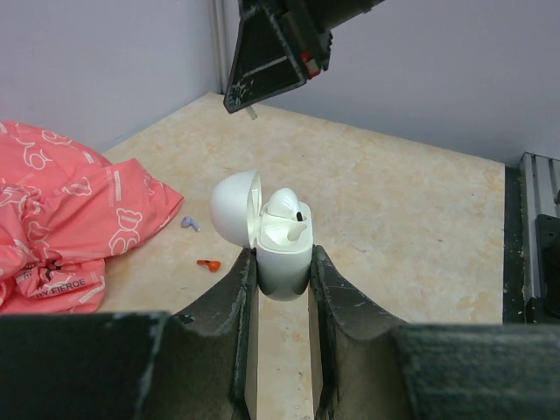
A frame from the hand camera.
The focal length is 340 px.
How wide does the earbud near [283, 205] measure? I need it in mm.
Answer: 12 mm
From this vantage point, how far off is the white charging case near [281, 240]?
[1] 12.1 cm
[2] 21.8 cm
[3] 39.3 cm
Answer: [1] 12.1 cm
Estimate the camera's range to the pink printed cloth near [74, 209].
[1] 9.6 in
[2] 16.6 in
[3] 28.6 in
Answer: [2] 16.6 in
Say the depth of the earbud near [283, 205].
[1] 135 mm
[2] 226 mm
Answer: [1] 135 mm
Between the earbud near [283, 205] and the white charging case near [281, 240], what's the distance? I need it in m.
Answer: 0.019 m
